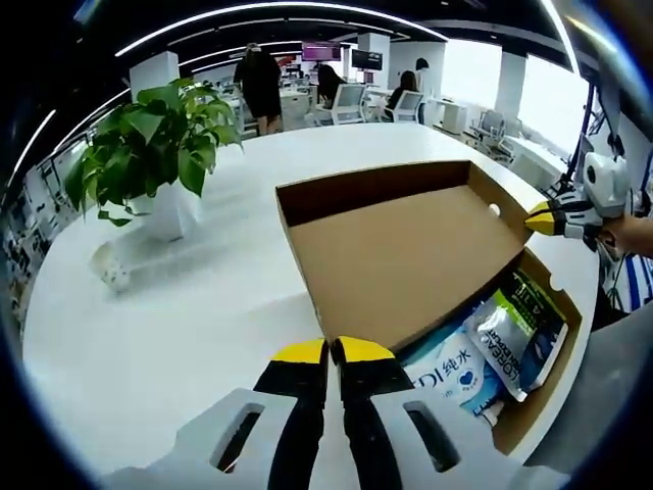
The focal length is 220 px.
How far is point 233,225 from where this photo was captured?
1.273 ft

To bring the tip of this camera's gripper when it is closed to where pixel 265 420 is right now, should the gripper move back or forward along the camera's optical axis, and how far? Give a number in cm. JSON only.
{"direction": "back", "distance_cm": 7.8}

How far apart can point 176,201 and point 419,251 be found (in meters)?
0.40

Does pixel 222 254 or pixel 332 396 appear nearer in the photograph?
pixel 332 396

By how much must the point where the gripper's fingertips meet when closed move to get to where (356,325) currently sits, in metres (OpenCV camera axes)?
(0.020, 0.012, 0.033)

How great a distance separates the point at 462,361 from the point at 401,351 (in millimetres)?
69

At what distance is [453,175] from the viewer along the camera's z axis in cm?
26.3

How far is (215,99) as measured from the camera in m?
0.32

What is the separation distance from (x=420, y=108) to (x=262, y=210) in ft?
12.15

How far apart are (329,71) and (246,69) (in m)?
1.00

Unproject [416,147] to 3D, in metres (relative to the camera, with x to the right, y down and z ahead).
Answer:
(0.312, -0.361, 0.716)

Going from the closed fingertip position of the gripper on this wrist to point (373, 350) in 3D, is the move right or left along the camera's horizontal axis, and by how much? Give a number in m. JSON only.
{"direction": "right", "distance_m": 0.021}

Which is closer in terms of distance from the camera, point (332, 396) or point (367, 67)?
point (332, 396)

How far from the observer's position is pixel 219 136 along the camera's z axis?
0.34 meters

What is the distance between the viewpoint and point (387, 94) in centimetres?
296.7

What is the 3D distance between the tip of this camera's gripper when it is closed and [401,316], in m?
0.07

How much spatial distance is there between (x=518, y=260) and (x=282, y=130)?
2.99 meters

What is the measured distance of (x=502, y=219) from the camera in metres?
0.24

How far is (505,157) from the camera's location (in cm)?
294.9

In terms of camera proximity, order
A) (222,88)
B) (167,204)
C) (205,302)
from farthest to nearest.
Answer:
(222,88), (167,204), (205,302)

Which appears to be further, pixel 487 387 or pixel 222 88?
pixel 222 88

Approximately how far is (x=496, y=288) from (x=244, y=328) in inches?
12.48

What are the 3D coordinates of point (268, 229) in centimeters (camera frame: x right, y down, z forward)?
(-11.8, -2.6, 37.8)

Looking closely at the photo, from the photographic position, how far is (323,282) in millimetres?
178

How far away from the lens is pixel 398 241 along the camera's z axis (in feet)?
0.67

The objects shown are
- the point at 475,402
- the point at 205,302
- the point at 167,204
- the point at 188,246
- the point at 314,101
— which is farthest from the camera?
the point at 314,101

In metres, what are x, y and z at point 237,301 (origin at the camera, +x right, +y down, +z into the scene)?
(-0.134, 0.081, 0.272)
